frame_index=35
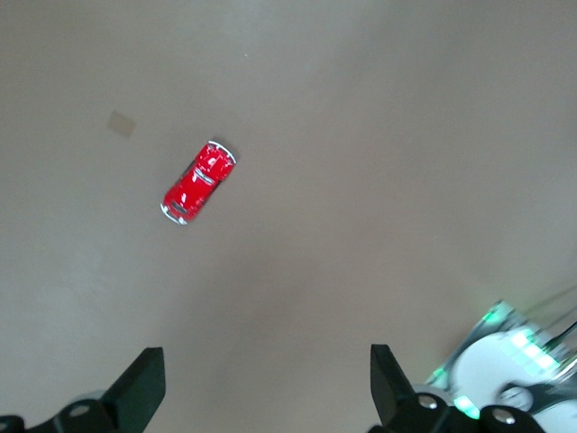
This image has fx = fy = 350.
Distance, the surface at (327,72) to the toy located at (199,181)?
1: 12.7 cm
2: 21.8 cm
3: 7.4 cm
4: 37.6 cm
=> 2
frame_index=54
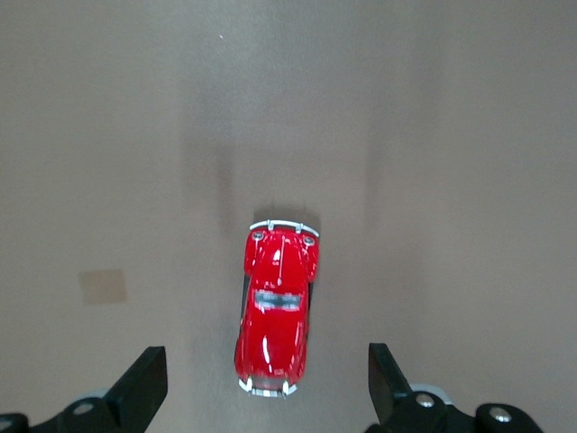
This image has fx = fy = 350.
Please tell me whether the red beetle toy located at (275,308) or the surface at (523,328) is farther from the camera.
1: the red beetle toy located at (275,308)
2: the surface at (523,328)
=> 2
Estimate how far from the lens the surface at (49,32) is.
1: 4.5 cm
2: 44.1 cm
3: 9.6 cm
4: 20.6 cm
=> 4
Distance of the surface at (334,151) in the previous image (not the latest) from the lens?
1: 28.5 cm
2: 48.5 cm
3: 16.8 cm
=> 2
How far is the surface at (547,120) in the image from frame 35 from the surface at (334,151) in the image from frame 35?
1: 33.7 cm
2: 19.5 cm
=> 1
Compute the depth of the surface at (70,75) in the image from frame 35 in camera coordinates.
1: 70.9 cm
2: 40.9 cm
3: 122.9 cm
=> 2
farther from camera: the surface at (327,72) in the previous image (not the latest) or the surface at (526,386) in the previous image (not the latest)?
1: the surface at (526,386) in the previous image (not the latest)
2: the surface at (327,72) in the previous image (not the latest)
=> 1
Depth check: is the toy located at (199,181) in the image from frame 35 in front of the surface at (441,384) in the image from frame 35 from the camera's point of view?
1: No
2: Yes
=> 2
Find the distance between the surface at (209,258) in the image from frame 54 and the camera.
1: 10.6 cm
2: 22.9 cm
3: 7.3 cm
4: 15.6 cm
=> 2
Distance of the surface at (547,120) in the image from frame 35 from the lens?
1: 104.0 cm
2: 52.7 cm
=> 2
